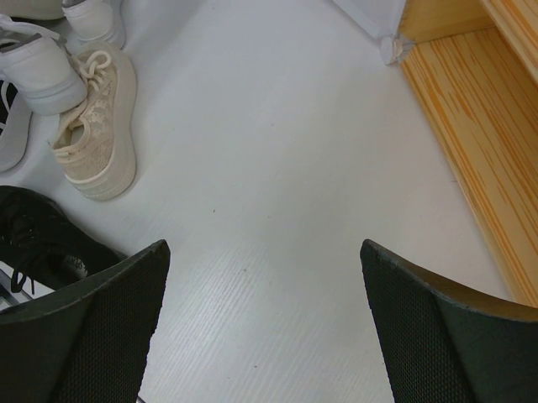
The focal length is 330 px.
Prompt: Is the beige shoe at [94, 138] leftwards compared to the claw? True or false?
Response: True.

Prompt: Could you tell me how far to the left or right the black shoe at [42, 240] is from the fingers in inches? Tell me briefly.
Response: It comes to 9.6 in to the left.

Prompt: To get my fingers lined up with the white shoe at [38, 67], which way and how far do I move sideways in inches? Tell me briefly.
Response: Something like 10.0 in to the left.

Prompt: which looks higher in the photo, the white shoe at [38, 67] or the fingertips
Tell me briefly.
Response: In the photo, the white shoe at [38, 67] appears higher than the fingertips.

